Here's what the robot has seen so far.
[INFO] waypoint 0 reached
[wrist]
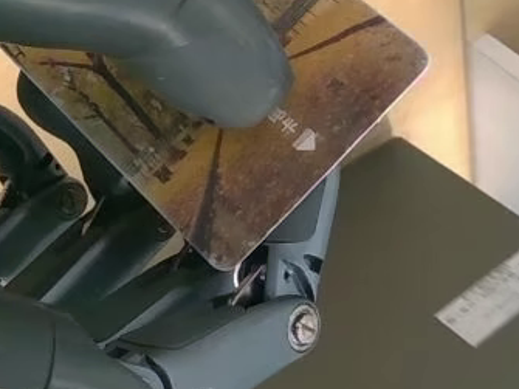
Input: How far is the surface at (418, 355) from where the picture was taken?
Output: 31.6 centimetres
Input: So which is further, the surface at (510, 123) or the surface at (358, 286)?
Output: the surface at (510, 123)
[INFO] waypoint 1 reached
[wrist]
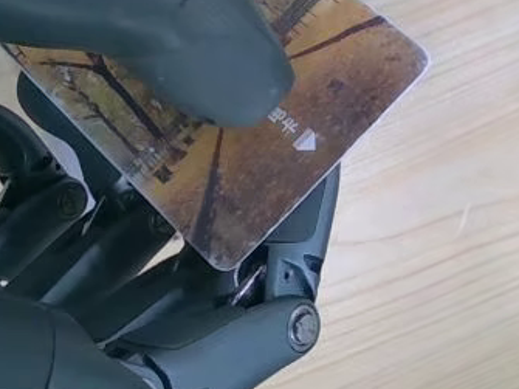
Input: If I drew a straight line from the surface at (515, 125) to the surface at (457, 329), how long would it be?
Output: 9.4 centimetres
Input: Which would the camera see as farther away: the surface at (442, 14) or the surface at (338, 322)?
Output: the surface at (338, 322)
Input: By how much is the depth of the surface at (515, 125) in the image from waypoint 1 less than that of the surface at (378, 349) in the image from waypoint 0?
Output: 6.9 centimetres
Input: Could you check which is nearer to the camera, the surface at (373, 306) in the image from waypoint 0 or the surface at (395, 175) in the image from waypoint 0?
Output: the surface at (373, 306) in the image from waypoint 0
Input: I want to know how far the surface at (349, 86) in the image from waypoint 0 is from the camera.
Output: 12.7 centimetres
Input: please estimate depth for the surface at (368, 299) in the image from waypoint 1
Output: 27.7 centimetres
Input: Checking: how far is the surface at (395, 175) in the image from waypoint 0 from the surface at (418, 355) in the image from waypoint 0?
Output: 15.7 centimetres
